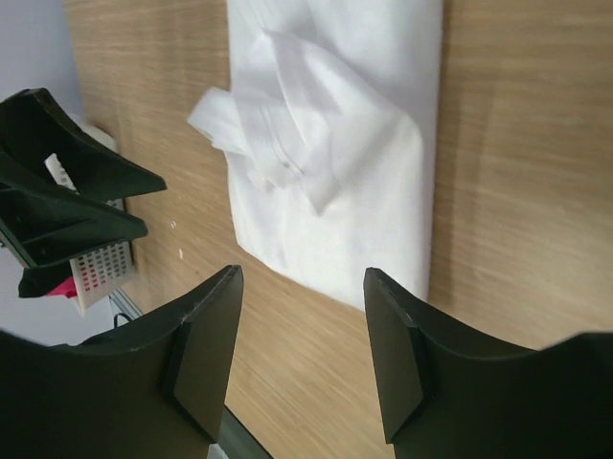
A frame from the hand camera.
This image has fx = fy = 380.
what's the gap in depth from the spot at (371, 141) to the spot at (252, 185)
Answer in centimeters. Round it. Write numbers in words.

Thirteen centimetres

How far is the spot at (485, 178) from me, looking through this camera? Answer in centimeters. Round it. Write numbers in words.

Twenty centimetres

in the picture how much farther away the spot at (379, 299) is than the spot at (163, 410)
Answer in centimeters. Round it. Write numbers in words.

Five centimetres

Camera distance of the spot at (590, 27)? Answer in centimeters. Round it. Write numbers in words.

Fifteen centimetres

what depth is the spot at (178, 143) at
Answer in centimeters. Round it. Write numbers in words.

Forty-five centimetres

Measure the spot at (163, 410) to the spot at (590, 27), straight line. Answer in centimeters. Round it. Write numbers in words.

Twenty centimetres

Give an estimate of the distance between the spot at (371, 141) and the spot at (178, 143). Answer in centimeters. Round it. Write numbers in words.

Thirty-three centimetres

